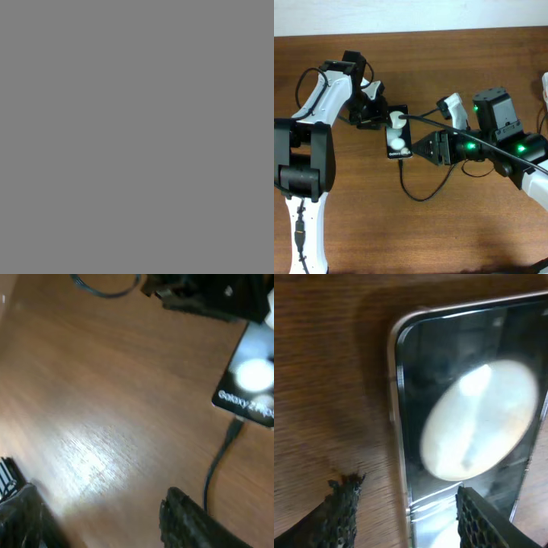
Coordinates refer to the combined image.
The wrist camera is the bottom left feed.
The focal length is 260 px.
<question>Is the charger at x=235, y=428 leftward or rightward of the gripper?
Options: left | right</question>
<answer>right</answer>
<question>What is the depth gap between the gripper fingertips and the charger at x=235, y=428, along the approach direction only?
Options: 0.039m | 0.080m | 0.019m | 0.162m</question>
<answer>0.162m</answer>
